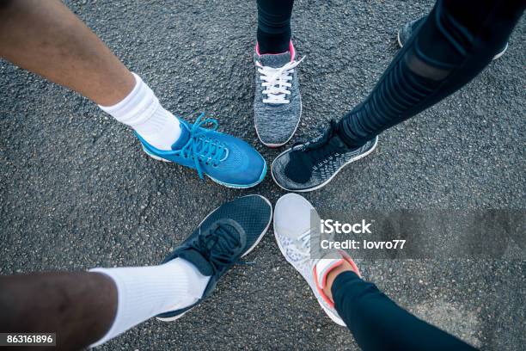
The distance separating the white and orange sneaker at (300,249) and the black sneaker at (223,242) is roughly 0.14 m.
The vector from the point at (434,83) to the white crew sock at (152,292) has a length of 0.44 m.
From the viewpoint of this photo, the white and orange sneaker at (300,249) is 0.70 m away.
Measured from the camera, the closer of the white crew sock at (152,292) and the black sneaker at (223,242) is the white crew sock.
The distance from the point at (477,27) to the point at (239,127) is 0.49 m.
